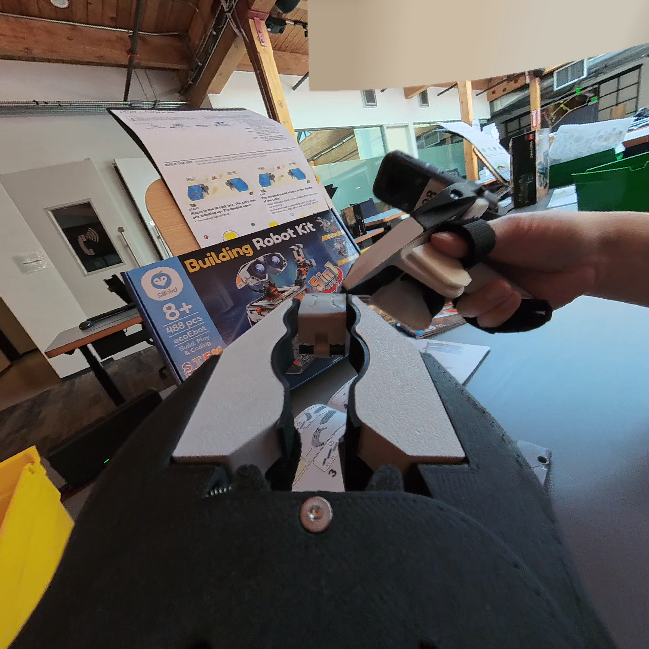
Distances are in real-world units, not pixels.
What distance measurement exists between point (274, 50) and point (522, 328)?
581.4 cm

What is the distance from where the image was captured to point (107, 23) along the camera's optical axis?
2912 millimetres

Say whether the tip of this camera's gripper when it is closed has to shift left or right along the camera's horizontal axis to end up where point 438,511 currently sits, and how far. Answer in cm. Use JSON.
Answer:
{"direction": "right", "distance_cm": 2.2}

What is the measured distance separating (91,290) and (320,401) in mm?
4400

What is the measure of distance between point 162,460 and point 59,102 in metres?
4.692

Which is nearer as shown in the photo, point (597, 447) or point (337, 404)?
point (597, 447)

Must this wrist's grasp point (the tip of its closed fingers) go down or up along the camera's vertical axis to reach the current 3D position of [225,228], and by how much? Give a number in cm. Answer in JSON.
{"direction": "up", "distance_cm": 14.8}

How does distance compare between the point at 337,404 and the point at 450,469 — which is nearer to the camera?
the point at 450,469

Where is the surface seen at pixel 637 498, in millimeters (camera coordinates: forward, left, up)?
(167, -192, -107)

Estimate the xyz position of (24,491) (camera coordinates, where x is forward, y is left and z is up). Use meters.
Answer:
(0.196, 0.216, -0.120)

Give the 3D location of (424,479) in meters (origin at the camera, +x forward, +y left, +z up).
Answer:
(0.059, -0.022, -0.034)

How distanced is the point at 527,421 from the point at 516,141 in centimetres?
126.3

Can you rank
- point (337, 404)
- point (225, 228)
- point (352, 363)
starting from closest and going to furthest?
point (352, 363) < point (337, 404) < point (225, 228)

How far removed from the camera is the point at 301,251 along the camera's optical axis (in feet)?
1.349

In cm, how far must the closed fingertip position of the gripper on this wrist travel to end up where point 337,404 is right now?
21.0

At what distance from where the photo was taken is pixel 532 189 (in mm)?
1082

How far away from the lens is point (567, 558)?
0.156 feet

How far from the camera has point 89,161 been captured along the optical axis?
10.892 ft

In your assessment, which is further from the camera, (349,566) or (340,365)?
(340,365)

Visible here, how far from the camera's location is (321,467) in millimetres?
242

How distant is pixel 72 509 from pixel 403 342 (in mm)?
419

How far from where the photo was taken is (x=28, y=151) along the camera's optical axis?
307.9 cm

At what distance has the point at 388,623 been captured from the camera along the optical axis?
39mm

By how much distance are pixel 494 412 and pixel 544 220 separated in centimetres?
17.1

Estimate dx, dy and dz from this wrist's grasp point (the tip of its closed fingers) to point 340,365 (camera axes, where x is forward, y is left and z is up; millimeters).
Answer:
(264, -25, -78)

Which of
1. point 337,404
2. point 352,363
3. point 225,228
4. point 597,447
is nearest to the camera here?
point 352,363

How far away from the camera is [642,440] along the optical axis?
0.196 meters
